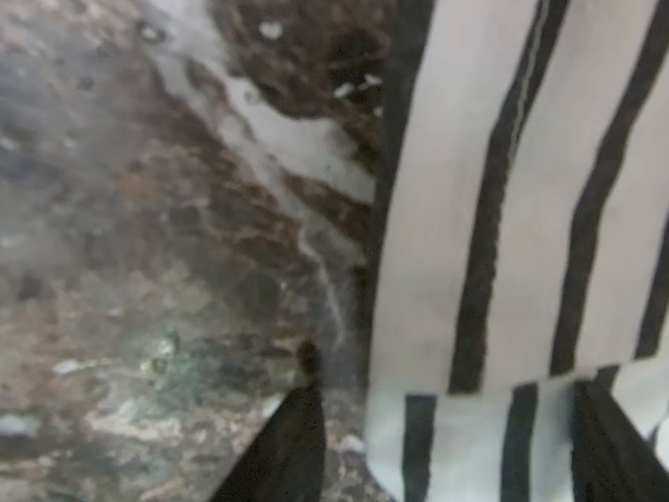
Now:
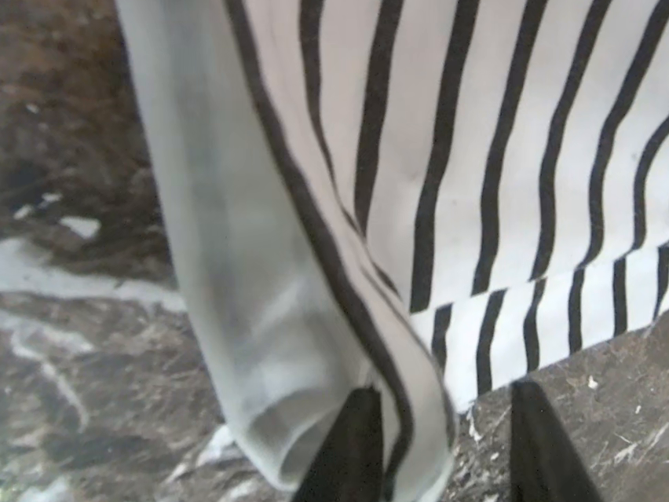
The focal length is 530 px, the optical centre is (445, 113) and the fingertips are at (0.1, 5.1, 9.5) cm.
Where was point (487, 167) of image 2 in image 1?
out of view
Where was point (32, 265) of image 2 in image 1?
[336, 154]
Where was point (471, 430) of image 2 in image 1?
out of view
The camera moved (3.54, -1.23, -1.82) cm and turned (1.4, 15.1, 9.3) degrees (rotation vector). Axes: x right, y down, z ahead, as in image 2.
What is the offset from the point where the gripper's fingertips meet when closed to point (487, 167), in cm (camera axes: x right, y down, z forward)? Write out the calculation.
Match in image 1: out of view, so can't triangulate
Depth by eye: about 12.9 cm
Right of the camera = (x - centre x) * depth / focal length = (487 - 445) * 12.9 / 530 = 1.0 cm
Down from the camera = (y - centre y) * depth / focal length = (167 - 113) * 12.9 / 530 = 1.3 cm
Offset = (right, down, depth) - fingertips = (1.0, 1.3, 12.9) - (0.1, 5.1, 9.5) = (0.9, -3.8, 3.4) cm
Is that point where the fingertips would close? no
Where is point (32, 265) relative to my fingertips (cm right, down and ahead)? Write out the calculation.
Match in image 1: (336, 154)
Lens distortion: small
With the camera's turn undone = (336, 154) rotated by (-1.4, -15.1, -9.3) degrees = (189, 202)
Parallax in x = 189 - 32 = 157 px
Pixels from centre = 189 - 445 = -256 px
Depth = (focal length * move right - pixels from centre * move ahead) / parallax = (530 * 3.54 - (-256) * (-1.82)) / 157 = (1876.2 - 465.92) / 157 = 1410.28 / 157 = 9.0 cm
Right of the camera: about -7.0 cm
Down from the camera: about 2.4 cm
Offset = (right, down, depth) - fingertips = (-7.0, 2.4, 9.0) - (0.1, 5.1, 9.5) = (-7.1, -2.7, -0.5) cm
Is that point where the fingertips would close? no
